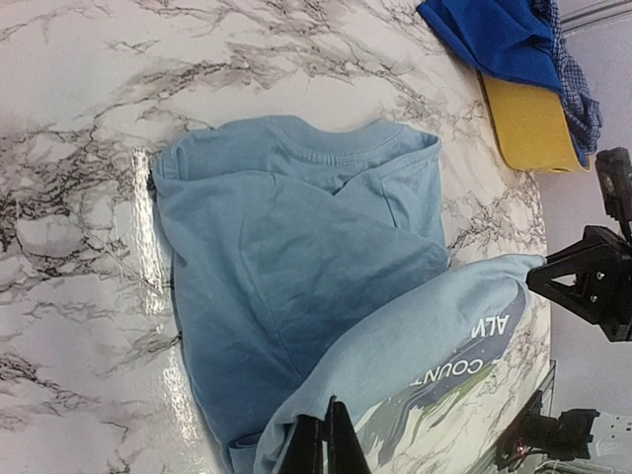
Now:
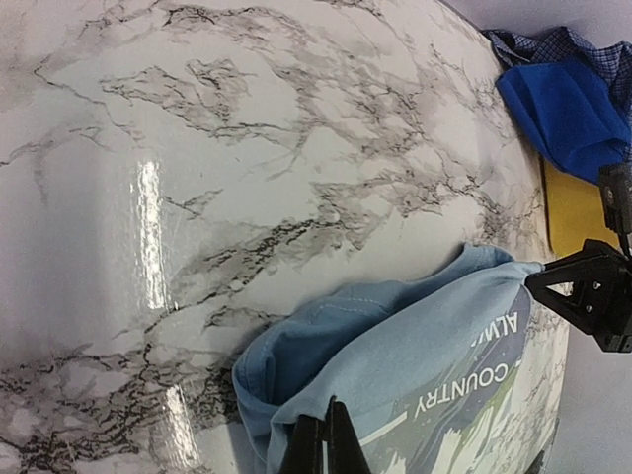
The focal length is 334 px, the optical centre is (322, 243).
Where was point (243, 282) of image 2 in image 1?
[169, 94]
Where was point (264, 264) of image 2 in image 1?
[186, 84]
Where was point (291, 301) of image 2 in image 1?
[206, 112]
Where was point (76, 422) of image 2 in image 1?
[29, 182]
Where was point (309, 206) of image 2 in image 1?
[223, 55]
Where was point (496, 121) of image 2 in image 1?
[417, 35]
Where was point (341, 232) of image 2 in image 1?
[250, 75]
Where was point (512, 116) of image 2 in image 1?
[437, 36]
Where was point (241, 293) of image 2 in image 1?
[167, 100]
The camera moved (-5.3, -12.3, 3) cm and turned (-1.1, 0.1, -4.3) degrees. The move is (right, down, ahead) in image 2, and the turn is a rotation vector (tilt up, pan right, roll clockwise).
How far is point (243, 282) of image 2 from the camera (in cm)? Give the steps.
Same point in image 1: (169, 94)
Lens distortion: too large to triangulate
Estimated depth ≈ 14.9 cm
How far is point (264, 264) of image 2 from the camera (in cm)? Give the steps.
Same point in image 1: (186, 84)
Lens distortion: too large to triangulate
Estimated depth ≈ 15.5 cm
